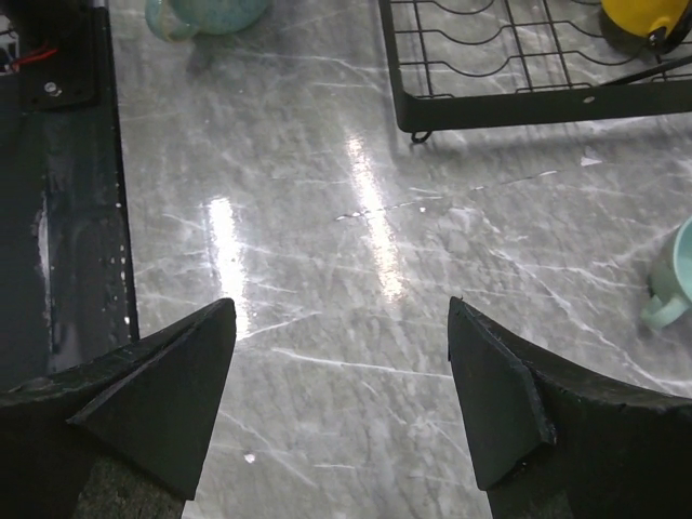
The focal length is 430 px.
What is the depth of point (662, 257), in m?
0.325
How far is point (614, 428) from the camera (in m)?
0.051
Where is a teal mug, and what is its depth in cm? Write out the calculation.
Position in the image: (210, 16)
Edges: (146, 20), (255, 20)
Span in the image = 255 - 146 = 109 px
Actual span ≈ 10.1 cm
Depth = focal length * actual span / span in the image = 430 * 10.1 / 109 = 39.8 cm
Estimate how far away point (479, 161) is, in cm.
38.8
